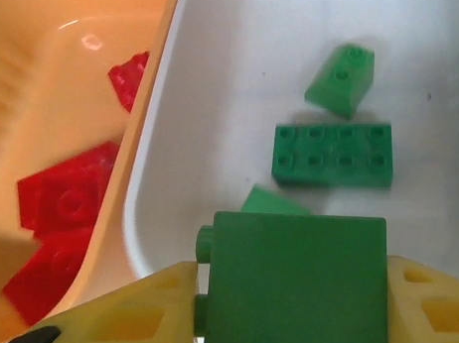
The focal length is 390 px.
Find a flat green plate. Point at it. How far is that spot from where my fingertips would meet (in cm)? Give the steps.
Where the fingertips would meet: pixel (288, 284), depth ≈ 9.3 cm
Flat green plate: pixel (332, 156), depth ≈ 20.8 cm
Ahead = object depth - fingertip depth = 20.8 - 9.3 = 11.5 cm
Right of the fingertips ≈ 2.6 cm
Down from the fingertips ≈ -2.6 cm
Total distance = √(ahead² + right² + down²) = √(11.5² + 2.6² + (-2.6)²) = 12.1 cm
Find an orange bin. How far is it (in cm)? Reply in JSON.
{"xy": [52, 47], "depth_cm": 30.8}
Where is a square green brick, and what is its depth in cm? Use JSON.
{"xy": [295, 289], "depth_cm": 7.7}
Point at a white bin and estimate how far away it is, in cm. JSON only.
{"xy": [260, 17], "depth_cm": 28.0}
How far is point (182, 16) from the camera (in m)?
0.211
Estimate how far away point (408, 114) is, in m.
0.231
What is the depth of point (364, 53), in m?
0.218
